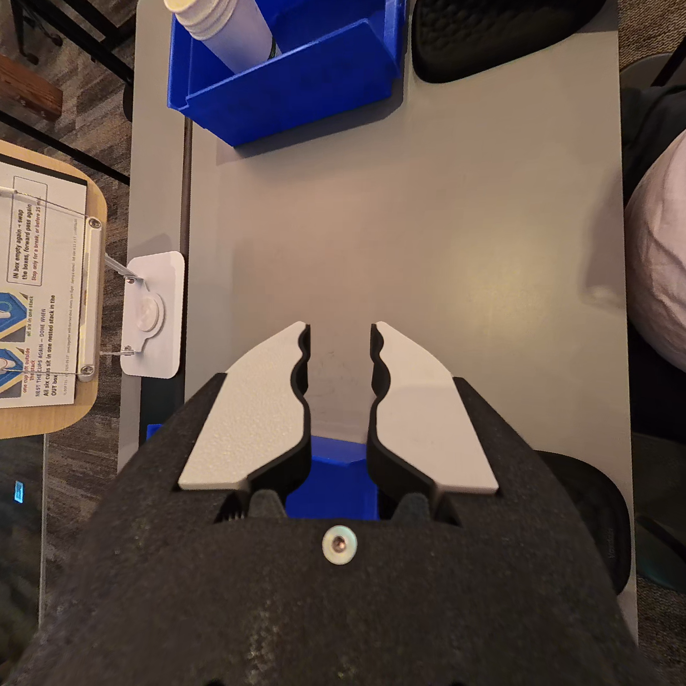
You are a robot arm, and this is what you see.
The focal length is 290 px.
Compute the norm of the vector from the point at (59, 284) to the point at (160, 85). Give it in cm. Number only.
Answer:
46.8
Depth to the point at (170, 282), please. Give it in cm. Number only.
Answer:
51.2
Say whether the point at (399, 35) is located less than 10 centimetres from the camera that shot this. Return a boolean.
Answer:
false
